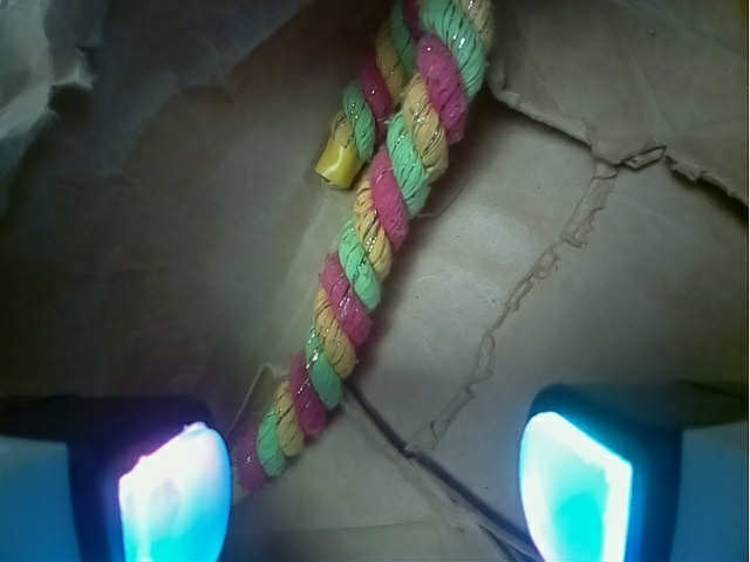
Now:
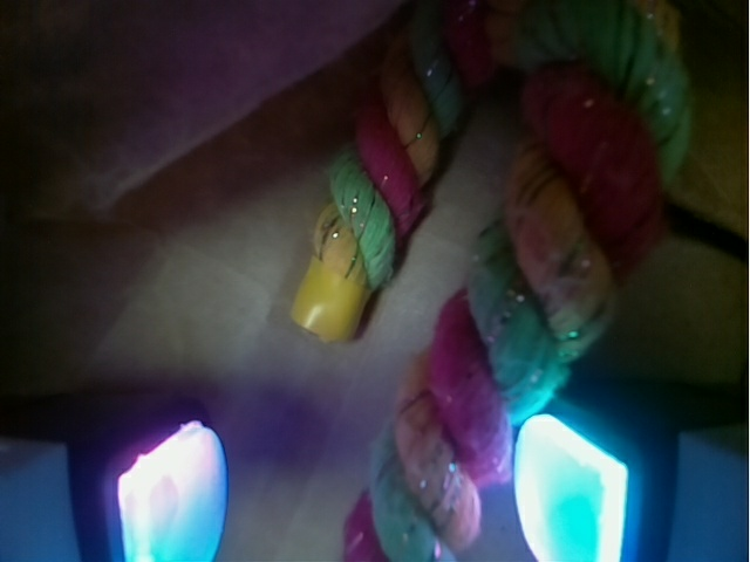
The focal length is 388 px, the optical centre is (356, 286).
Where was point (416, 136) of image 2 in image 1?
[390, 73]
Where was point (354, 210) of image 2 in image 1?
[352, 111]
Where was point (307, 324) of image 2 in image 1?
[324, 174]
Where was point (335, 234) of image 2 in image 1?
[342, 124]
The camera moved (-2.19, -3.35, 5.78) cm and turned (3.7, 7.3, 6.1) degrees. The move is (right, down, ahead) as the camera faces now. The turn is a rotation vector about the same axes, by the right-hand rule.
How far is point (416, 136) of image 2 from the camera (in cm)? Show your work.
Same point in image 1: (390, 73)
Lens distortion: small
Corrected for the turn = (390, 73) rotated by (-3.7, -7.3, -6.1) degrees = (319, 105)
Shift in x = 319 − 416 = -97 px
Pixels from centre = 319 − 356 = -37 px
Depth = (focal length × move right − pixels from centre × move ahead) ÷ shift = (388 × (-2.19) − (-37) × 5.78) ÷ (-97) = (-849.72 − (-213.86)) ÷ (-97) = -635.86 ÷ (-97) = 6.6 cm
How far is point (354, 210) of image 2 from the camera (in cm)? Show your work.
Same point in image 1: (352, 111)
Lens distortion: small
Corrected for the turn = (352, 111) rotated by (-3.7, -7.3, -6.1) degrees = (286, 142)
Shift in x = 286 − 354 = -68 px
Pixels from centre = 286 − 356 = -70 px
Depth = (focal length × move right − pixels from centre × move ahead) ÷ shift = (388 × (-2.19) − (-70) × 5.78) ÷ (-68) = (-849.72 − (-404.6)) ÷ (-68) = -445.12 ÷ (-68) = 6.5 cm
